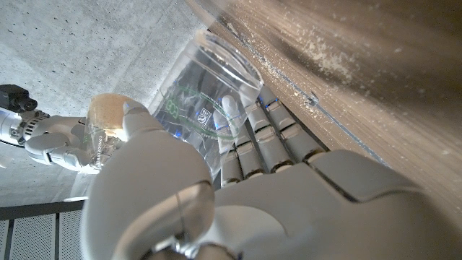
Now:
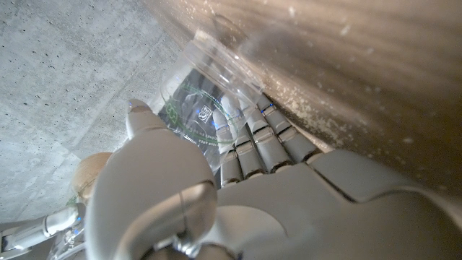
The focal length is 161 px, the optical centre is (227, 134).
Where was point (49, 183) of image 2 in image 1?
hidden
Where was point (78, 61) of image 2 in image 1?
[95, 28]
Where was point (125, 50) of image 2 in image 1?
[139, 15]
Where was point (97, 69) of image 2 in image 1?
[114, 36]
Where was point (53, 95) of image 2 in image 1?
[76, 63]
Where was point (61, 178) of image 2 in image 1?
hidden
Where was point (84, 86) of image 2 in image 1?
[102, 53]
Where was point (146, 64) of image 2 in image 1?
[159, 30]
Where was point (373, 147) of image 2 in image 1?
[373, 73]
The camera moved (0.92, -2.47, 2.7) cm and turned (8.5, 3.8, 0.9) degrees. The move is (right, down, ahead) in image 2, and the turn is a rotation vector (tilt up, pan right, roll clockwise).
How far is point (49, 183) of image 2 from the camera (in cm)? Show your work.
Same point in image 1: hidden, so can't triangulate
Depth by eye ≈ 88.3 cm
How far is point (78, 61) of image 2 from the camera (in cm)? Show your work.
Same point in image 1: (95, 28)
Lens distortion: small, but non-square pixels can throw off triangulation
Depth by eye ≈ 65.6 cm
